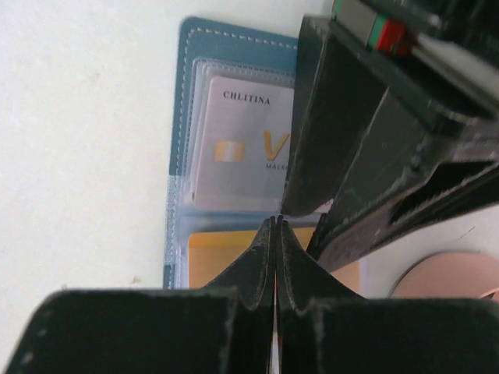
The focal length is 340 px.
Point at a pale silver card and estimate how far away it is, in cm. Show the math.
Pixel: (247, 121)
Edge pixels: (236, 211), (252, 81)
Apparent span = √((252 - 236)² + (211 - 81)²) = 131 px
Physical span ≈ 5.3 cm
Distance from the camera = focal length · physical span / apparent span = 340 · 5.3 / 131 = 13.8 cm
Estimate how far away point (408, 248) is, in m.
0.204
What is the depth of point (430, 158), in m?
0.066
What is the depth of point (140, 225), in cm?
13.8
